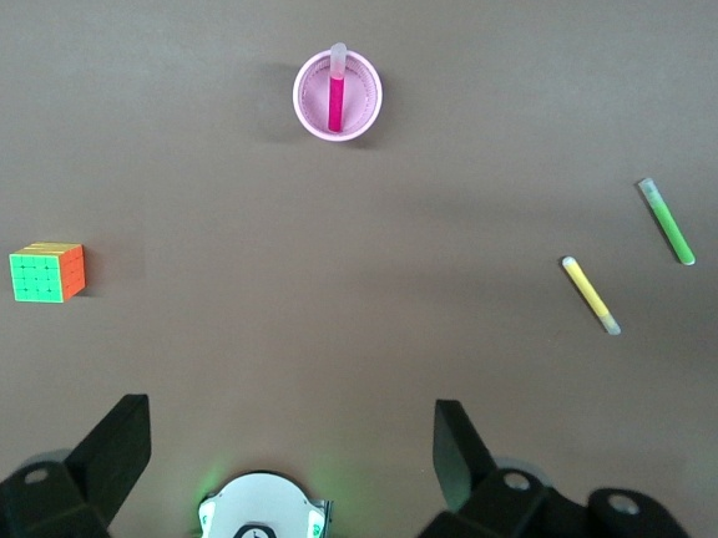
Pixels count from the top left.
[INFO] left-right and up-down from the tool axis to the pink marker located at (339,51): 3 centimeters to the right, 22 centimeters up
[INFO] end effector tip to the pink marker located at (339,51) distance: 39 centimeters
